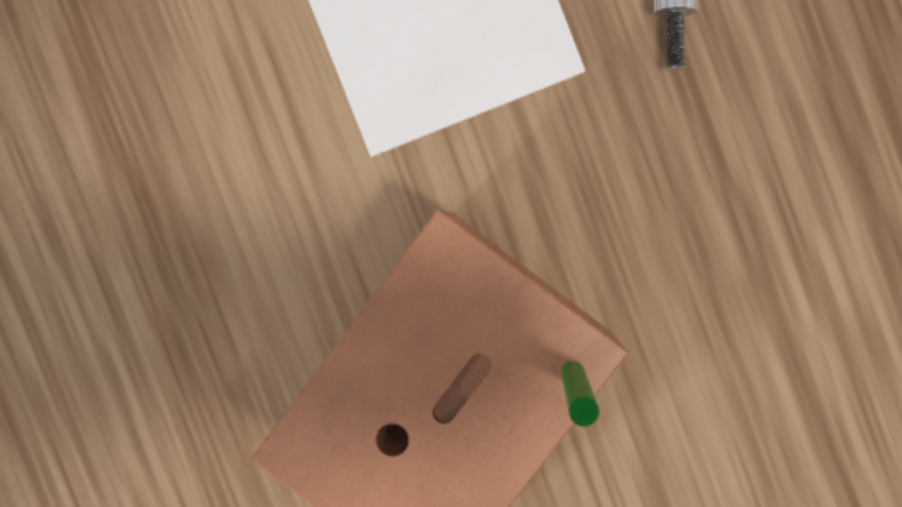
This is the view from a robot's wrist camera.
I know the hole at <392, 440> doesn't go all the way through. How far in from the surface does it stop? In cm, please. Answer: 1.8 centimeters
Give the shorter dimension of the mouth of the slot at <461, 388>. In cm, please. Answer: 0.7 centimeters
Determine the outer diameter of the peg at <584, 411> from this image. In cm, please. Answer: 0.7 centimeters
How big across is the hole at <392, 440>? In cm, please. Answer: 1.0 centimeters
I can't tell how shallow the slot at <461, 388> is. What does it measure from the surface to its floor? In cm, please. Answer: 0.4 centimeters
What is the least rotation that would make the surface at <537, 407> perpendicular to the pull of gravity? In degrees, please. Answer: 0 deg
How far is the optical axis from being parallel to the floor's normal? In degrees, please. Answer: 5 deg
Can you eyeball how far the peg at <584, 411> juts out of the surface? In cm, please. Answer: 5.7 centimeters
